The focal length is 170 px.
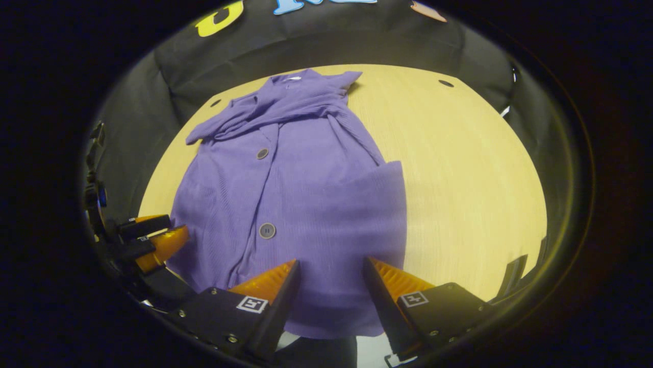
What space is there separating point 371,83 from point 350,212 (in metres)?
0.41

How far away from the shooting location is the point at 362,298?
0.12m

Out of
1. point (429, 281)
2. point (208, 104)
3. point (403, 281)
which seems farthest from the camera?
point (208, 104)

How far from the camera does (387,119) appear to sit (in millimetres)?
258

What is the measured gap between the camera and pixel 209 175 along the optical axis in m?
0.22

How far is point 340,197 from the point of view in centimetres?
17.8

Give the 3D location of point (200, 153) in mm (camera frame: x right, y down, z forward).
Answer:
(-254, -79, 249)

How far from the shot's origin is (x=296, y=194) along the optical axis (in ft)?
0.62

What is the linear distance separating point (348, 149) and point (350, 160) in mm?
19

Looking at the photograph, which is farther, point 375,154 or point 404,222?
point 375,154

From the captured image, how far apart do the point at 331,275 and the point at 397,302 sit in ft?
0.29

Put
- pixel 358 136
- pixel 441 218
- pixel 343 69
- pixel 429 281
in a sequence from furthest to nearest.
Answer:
pixel 343 69, pixel 358 136, pixel 441 218, pixel 429 281

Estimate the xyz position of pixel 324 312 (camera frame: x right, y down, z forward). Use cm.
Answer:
(-0.3, 14.1, 12.0)

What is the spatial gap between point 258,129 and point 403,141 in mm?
255

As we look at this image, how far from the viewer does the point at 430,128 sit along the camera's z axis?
0.23m

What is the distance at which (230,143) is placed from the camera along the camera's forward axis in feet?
0.86

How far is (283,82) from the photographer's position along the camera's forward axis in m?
0.40

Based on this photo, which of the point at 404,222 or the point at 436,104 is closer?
the point at 404,222

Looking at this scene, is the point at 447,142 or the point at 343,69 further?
the point at 343,69

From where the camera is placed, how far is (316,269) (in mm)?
147

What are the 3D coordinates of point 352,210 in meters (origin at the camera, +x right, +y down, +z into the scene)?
(0.026, 0.027, 0.167)

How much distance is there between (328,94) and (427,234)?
0.996 ft

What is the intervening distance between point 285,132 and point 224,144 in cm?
12.7
